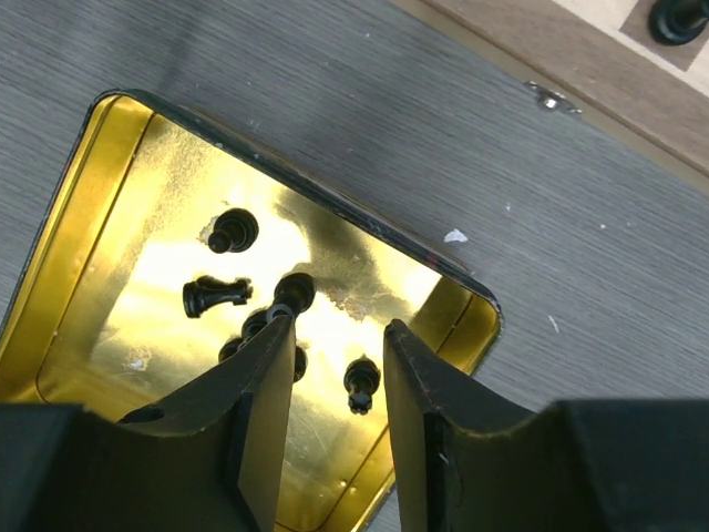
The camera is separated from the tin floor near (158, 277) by 9.0 inches.
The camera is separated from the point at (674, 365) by 9.2 inches.
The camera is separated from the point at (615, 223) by 8.7 inches.
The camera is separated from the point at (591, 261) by 8.9 inches.
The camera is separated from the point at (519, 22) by 7.2 inches.
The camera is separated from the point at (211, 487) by 2.3 inches.
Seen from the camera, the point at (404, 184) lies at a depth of 8.7 inches.
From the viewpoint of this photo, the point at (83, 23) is 8.3 inches away.
